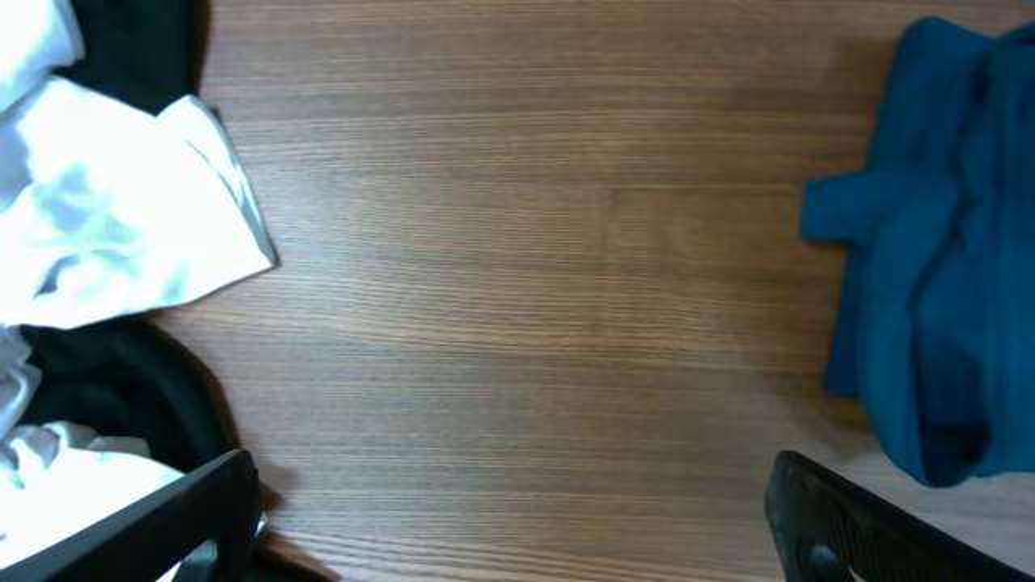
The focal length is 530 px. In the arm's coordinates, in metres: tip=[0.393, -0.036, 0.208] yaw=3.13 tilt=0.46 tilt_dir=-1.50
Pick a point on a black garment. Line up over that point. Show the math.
Black garment: pixel (126, 385)
Where the gripper would land: (531, 350)
Gap right in the image ~ -0.233 m
Gap up in the image ~ -0.022 m
Image right, in the arm's axes = (cos(yaw), sin(yaw)) = (cos(3.13), sin(3.13)) = (-1.000, 0.012)
Image up, in the arm's axes = (-sin(yaw), cos(yaw)) = (-0.012, -1.000)
Move = gap right * image right + gap up * image up = -0.233 * (-1.000, 0.012) + (-0.022) * (-0.012, -1.000) = (0.233, 0.019) m
Target = tip + move = (0.393, -0.036) + (0.233, 0.019) = (0.626, -0.017) m
Length of the move = sqrt(0.233**2 + 0.019**2) = 0.234 m
Already lined up (within 0.02 m)? 0.234 >= 0.02, so no
